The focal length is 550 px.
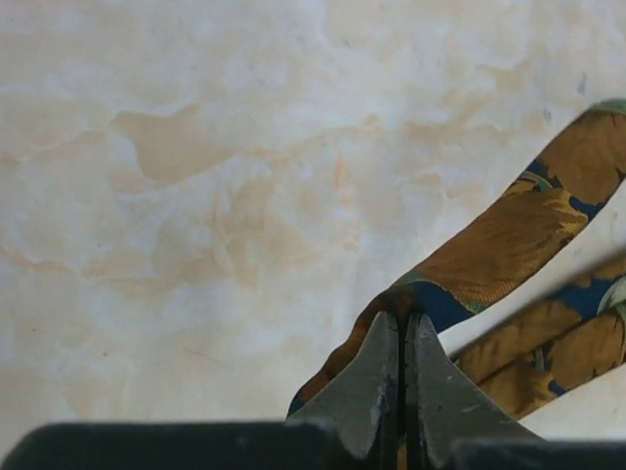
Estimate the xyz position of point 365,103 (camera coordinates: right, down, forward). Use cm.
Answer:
(2.2, -5.5, 23.1)

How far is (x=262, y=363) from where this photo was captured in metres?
0.227

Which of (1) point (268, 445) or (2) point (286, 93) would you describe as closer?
(1) point (268, 445)

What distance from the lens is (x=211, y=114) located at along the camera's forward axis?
22.0 centimetres

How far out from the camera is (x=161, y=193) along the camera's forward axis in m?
0.218

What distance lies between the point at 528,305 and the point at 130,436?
24.4 centimetres

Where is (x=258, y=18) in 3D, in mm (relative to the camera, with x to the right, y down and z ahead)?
(-20, -84, 221)

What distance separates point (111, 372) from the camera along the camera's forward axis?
0.711ft

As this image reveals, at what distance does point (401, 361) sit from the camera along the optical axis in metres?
0.110

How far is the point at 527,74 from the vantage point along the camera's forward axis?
0.244 meters

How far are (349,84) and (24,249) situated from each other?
0.135 metres

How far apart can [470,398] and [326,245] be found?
147mm

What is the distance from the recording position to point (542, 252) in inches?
5.93

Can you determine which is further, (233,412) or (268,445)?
(233,412)

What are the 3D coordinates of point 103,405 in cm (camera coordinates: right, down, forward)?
(-7.7, 6.4, 21.7)

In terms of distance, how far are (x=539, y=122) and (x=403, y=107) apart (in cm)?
6.8

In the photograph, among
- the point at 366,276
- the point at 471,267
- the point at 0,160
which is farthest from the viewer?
the point at 366,276

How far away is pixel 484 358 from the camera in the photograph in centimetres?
24.0

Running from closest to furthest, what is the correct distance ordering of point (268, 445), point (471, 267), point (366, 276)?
point (268, 445), point (471, 267), point (366, 276)

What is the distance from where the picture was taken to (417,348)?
0.370 ft

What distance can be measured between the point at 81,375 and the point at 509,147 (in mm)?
199

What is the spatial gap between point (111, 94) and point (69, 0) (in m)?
0.034
